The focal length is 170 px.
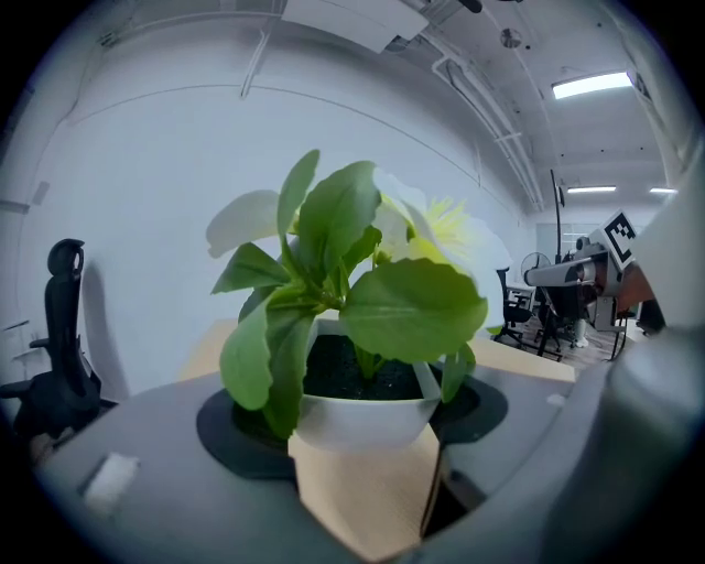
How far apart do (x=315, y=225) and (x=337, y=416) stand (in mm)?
92

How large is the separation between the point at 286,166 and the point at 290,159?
5.1cm

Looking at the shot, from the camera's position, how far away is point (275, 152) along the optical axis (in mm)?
691

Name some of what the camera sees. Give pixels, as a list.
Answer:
- small white pot (362,419)

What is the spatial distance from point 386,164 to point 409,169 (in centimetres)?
23.0

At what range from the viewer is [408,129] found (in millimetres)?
1064

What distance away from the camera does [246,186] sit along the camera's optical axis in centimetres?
65.7

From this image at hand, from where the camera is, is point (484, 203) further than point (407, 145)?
Yes

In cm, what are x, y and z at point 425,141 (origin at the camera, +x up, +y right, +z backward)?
(124.6, 64.2, -116.8)

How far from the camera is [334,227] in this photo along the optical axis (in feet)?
0.250

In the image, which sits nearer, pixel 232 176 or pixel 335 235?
pixel 335 235

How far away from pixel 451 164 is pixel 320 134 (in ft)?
4.474

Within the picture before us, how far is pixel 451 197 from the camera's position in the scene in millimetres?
1378

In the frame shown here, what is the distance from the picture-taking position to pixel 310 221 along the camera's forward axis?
7.8 cm

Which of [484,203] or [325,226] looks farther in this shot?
[484,203]

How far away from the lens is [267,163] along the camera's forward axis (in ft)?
2.240

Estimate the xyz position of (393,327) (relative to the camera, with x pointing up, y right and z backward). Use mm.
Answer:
(-19, 16, -65)

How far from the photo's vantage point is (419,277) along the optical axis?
0.202 feet
